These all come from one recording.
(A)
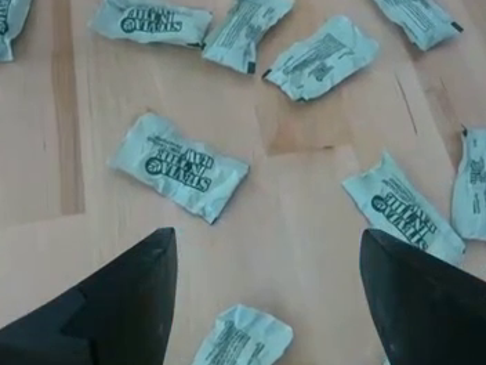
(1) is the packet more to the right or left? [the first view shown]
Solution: right
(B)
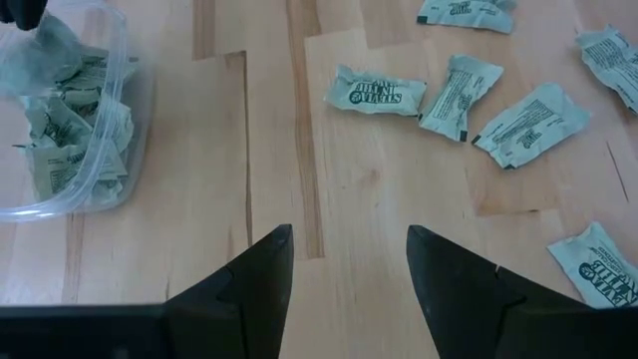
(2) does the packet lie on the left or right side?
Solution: right
